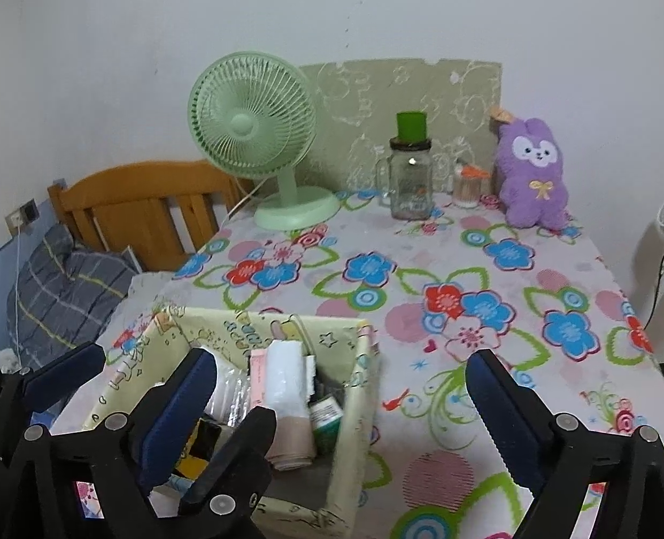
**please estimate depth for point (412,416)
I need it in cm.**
27.3 centimeters

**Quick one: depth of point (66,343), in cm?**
68.8 centimeters

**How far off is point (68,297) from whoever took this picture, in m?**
0.775 meters

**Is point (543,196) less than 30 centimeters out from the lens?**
nope

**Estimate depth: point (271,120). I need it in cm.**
45.0 centimeters

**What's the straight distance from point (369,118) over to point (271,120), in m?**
0.256 meters

